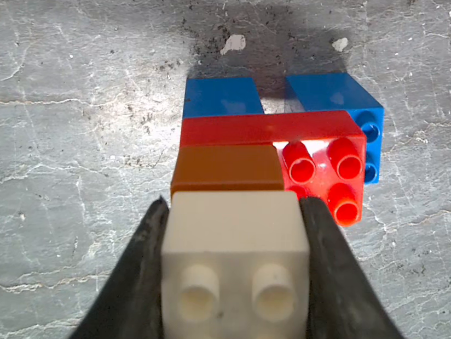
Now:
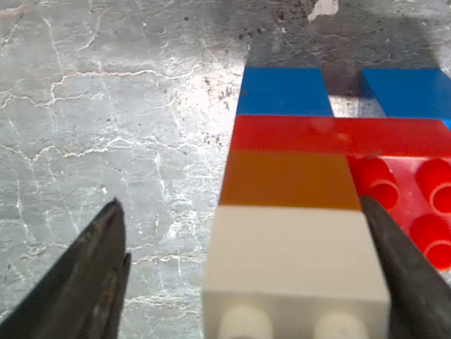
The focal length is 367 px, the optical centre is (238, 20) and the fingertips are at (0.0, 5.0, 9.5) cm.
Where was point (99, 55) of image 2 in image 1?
[23, 85]
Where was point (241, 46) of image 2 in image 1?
[162, 76]
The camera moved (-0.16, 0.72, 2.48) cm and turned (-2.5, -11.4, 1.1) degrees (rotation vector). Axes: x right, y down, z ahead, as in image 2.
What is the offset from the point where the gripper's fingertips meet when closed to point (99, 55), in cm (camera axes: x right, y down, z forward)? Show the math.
Same point in image 1: (23, 85)
Lens distortion: small
Corrected for the turn = (23, 85) rotated by (2.5, 11.4, -1.1) degrees = (114, 67)
Disparity in x = 114 - 99 = 15 px
Pixels from centre = 114 - 238 = -124 px
Depth = (focal length · move right - pixels from centre · move ahead) / disparity = (367 · (-0.16) - (-124) · 2.48) / 15 = (-58.72 - (-307.52)) / 15 = 248.8 / 15 = 16.6 cm
Right of the camera = (x - centre x) · depth / focal length = (99 - 238) · 16.6 / 367 = -6.3 cm
Down from the camera = (y - centre y) · depth / focal length = (55 - 20) · 16.6 / 367 = 1.6 cm
Offset = (right, down, depth) - fingertips = (-6.3, 1.6, 16.6) - (0.0, 5.0, 9.5) = (-6.3, -3.4, 7.1) cm
Between the fingers? no
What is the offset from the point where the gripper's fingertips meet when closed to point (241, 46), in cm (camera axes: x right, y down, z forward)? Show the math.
Same point in image 1: (162, 76)
Lens distortion: small, but non-square pixels can throw off triangulation
Depth ≈ 15.2 cm
Right of the camera = (x - centre x) · depth / focal length = (241 - 238) · 15.2 / 367 = 0.1 cm
Down from the camera = (y - centre y) · depth / focal length = (46 - 20) · 15.2 / 367 = 1.1 cm
Offset = (right, down, depth) - fingertips = (0.1, 1.1, 15.2) - (0.0, 5.0, 9.5) = (0.1, -3.9, 5.7) cm
Between the fingers? no
